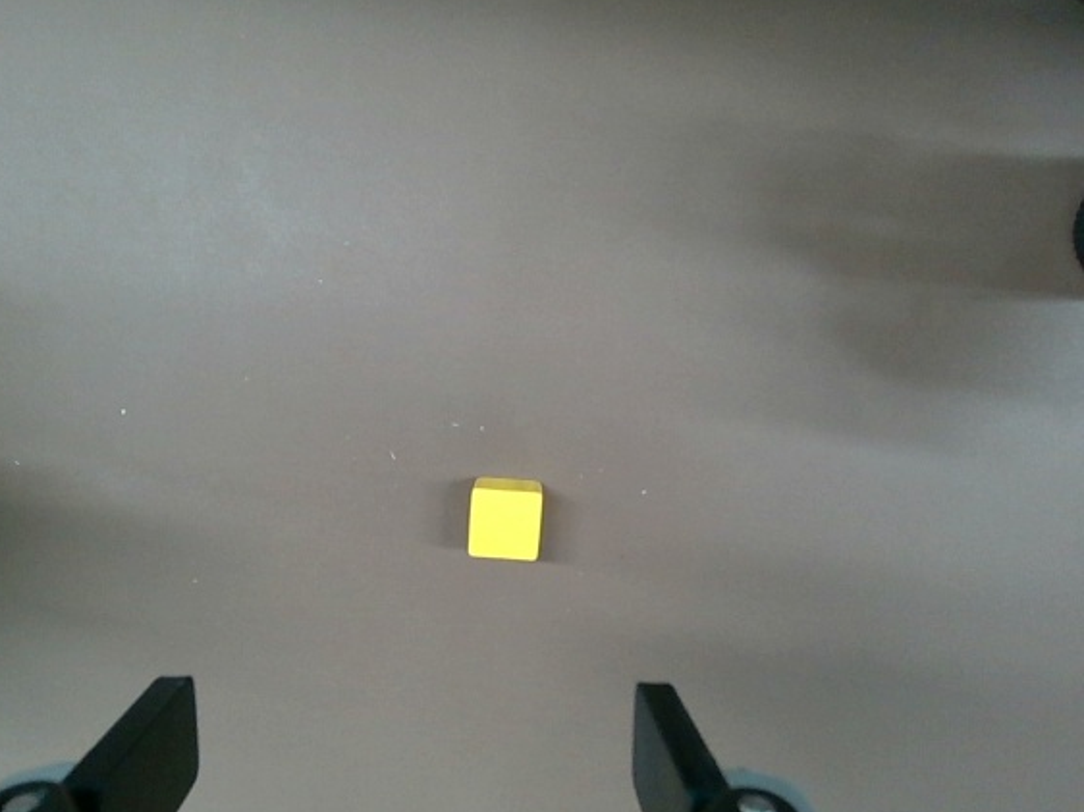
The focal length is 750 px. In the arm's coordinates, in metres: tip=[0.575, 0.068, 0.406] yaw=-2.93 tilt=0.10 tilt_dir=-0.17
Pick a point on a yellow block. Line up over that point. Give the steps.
Yellow block: pixel (508, 504)
Where the gripper would land: (503, 465)
Gap right in the picture ≈ 0.005 m
Gap up in the picture ≈ -0.020 m
Picture right, in the arm's axes = (cos(yaw), sin(yaw)) = (cos(-2.93), sin(-2.93)) = (-0.978, -0.210)
Picture up, in the arm's axes = (-sin(yaw), cos(yaw)) = (0.210, -0.978)
Move = gap right × picture right + gap up × picture up = 0.005 × (-0.978, -0.210) + (-0.020) × (0.210, -0.978) = (-0.009, 0.019) m
Target = tip + move = (0.575, 0.068) + (-0.009, 0.019) = (0.566, 0.087) m
Distance to move = √((-0.009)² + 0.019²) = 0.021 m
Lined up before the move (within 0.02 m)? 0.021 ≥ 0.02, so no
